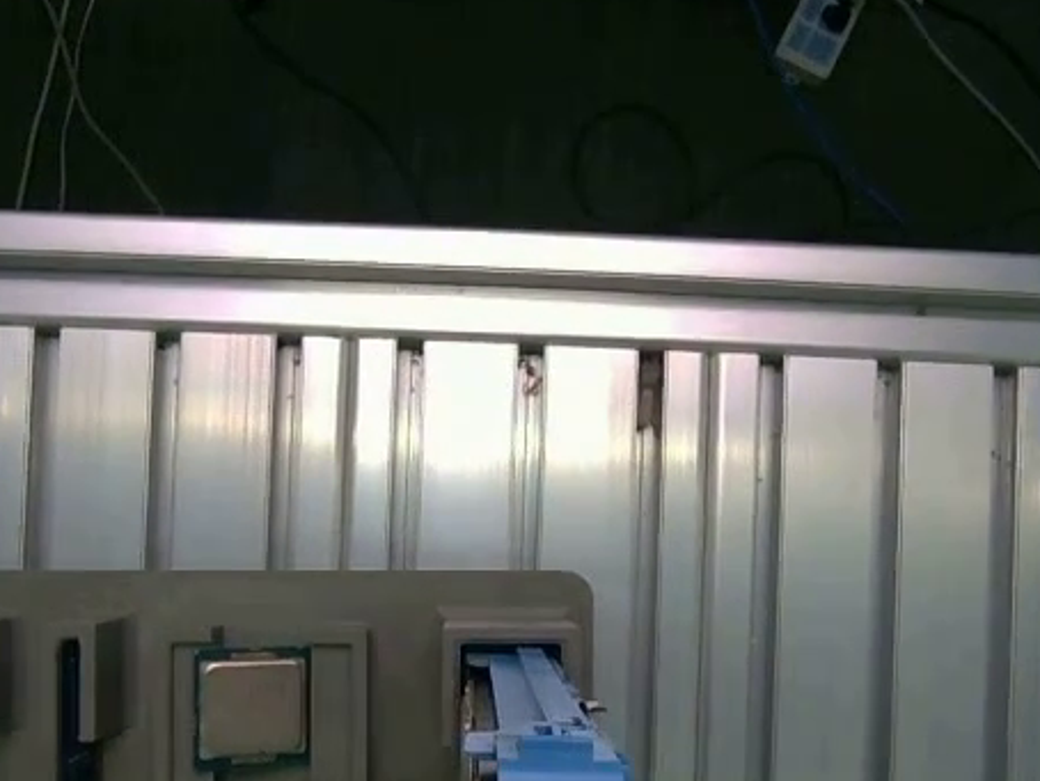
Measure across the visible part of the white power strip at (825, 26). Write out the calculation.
True size: about 6.9 cm
Opposite edges: (795, 13), (845, 36)
Size in the image = sqrt((845 - 795)^2 + (36 - 13)^2) = 55 px
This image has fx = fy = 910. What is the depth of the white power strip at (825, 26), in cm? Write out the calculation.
Distance from the camera = focal length * true size / size in the image = 910 * 6.9 / 55 = 114.2 cm
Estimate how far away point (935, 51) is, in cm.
115.0
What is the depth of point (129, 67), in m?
1.14
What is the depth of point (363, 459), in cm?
30.1
